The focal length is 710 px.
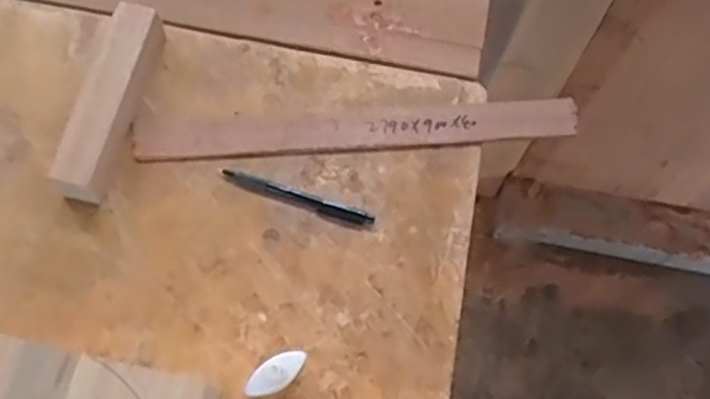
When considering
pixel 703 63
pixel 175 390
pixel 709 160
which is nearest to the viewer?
pixel 175 390

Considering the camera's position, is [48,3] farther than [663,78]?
No

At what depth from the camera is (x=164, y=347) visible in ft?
1.825

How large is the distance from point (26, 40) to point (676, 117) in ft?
3.051

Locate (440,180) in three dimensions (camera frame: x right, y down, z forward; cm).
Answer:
(7.5, -1.7, 62.0)

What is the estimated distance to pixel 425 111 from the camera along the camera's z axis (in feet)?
2.089

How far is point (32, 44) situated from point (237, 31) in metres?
0.186

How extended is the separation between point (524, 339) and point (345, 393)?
831 mm

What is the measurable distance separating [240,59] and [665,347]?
3.440 feet

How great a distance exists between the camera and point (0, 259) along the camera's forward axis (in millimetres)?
578

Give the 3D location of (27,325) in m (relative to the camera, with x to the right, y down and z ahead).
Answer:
(-0.259, 0.100, 0.561)

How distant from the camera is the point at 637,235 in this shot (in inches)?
51.19

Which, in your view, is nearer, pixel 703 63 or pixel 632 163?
pixel 703 63

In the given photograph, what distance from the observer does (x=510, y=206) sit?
4.392ft

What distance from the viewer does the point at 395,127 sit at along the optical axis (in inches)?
24.75

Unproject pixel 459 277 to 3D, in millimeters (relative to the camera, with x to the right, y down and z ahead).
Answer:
(87, 65, 591)

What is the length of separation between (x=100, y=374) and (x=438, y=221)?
29.3 centimetres

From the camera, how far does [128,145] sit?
24.11 inches

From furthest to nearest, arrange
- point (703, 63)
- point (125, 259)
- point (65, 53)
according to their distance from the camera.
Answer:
point (703, 63) > point (65, 53) > point (125, 259)

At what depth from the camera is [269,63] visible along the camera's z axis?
64.8 cm

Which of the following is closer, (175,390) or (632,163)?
(175,390)

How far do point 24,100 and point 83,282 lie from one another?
179 millimetres

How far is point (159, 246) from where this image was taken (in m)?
0.586
